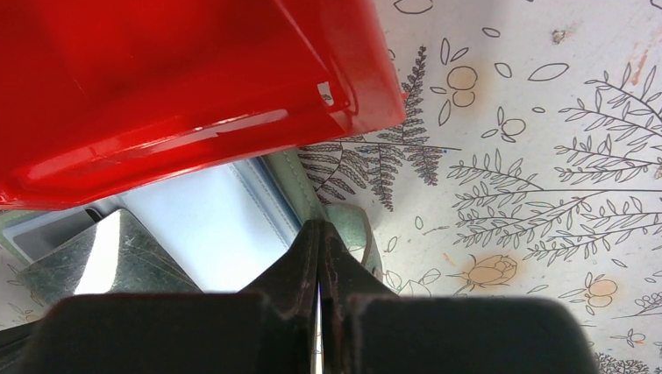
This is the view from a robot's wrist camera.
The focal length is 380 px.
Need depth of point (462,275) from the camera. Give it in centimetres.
16.1 centimeters.

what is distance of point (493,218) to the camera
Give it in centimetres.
14.3 centimeters.

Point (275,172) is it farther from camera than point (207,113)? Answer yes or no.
Yes.

